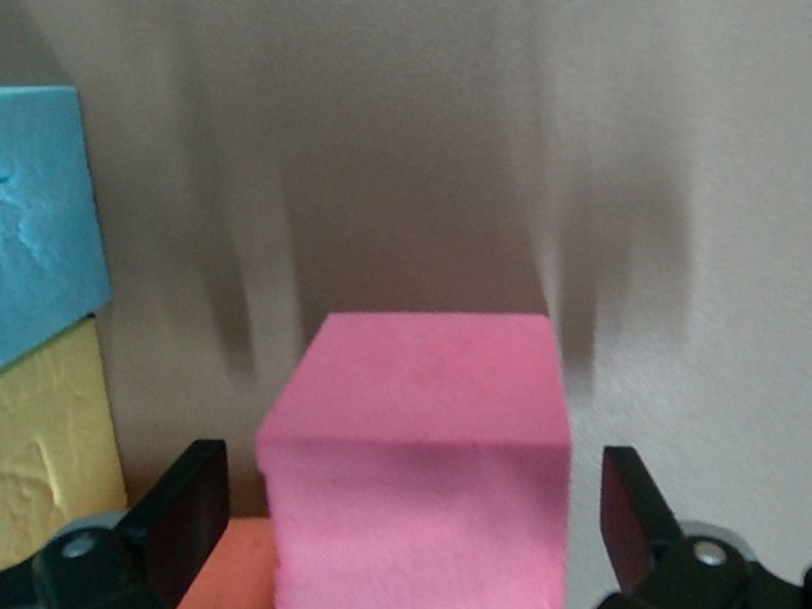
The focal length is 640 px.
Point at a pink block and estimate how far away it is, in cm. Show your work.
Pixel: (415, 440)
Edge pixels: (261, 469), (568, 469)
Span in pixels = 568 − 261 = 307 px
Actual span ≈ 5.4 cm
Distance from the camera = focal length × actual span ÷ span in pixels = 640 × 5.4 ÷ 307 = 11.3 cm
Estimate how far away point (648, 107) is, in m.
0.153
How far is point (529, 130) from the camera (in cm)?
15.6
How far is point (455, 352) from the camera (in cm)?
14.5
